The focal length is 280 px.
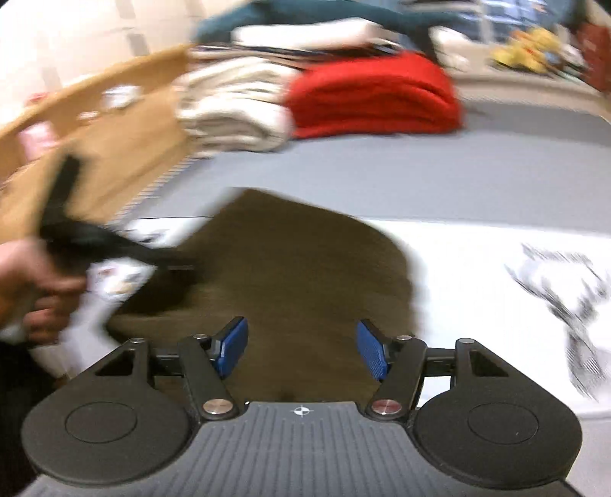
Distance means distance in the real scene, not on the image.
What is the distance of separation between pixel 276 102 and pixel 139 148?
68.3 cm

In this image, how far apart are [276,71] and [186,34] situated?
2.987 feet

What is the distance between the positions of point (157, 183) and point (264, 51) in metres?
0.779

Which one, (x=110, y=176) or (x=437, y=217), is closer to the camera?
(x=437, y=217)

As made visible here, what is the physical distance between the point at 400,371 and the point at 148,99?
1.463 meters

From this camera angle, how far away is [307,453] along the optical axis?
1.77 inches

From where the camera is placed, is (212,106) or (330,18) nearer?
(330,18)

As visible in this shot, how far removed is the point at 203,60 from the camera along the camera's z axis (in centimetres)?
100.1

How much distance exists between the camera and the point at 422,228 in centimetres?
50.4

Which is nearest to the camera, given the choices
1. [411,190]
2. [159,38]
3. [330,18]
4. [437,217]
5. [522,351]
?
[522,351]

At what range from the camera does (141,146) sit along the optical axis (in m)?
1.110

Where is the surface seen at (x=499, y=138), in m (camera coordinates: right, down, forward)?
(0.628, -0.385, 0.688)

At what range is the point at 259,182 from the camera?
2.917 ft

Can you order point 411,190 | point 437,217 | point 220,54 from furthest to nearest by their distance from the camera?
1. point 220,54
2. point 411,190
3. point 437,217

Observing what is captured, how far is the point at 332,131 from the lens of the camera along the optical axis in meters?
0.924

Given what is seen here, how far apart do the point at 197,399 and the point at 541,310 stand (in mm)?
431

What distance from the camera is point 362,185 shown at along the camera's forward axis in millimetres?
691

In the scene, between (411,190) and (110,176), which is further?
(110,176)

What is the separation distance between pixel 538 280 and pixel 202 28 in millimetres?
1578

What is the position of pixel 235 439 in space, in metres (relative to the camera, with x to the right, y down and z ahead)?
(-0.013, 0.036, 0.048)

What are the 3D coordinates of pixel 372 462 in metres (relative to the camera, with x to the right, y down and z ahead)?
(0.013, 0.037, 0.042)

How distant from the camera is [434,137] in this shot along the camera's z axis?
31.33 inches

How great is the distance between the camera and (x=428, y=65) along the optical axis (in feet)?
2.482
